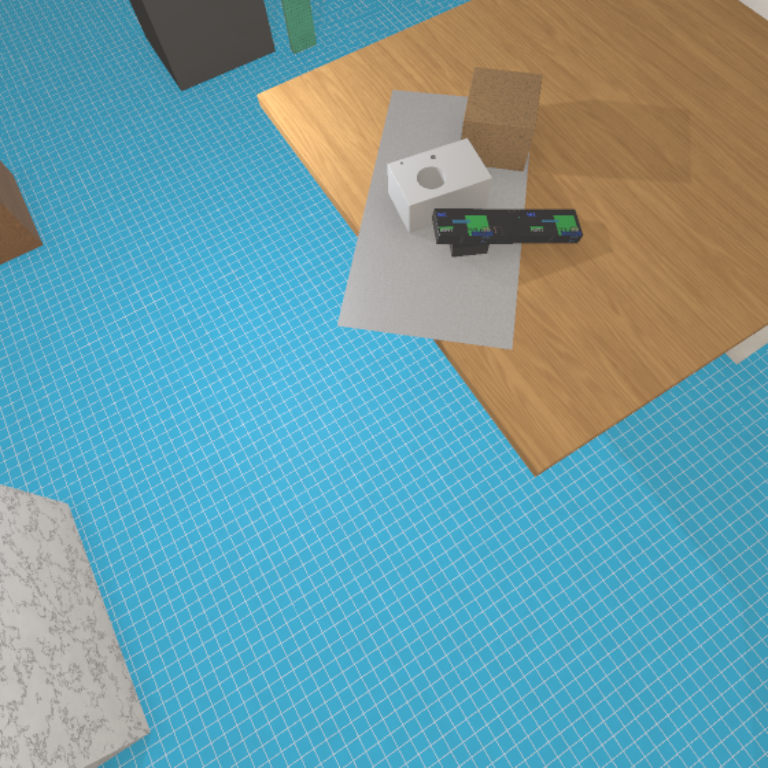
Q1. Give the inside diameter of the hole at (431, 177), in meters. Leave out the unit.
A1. 0.050

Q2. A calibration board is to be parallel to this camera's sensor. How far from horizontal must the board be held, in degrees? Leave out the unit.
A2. 23

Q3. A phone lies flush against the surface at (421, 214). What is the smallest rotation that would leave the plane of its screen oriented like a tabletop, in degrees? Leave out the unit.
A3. 90

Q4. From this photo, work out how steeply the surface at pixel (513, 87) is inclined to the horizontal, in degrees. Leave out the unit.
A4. 0

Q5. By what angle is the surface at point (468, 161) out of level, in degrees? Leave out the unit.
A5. 0

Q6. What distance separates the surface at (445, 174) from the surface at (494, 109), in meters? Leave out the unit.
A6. 0.151

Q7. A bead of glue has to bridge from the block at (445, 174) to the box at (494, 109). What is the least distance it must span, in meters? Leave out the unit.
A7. 0.010

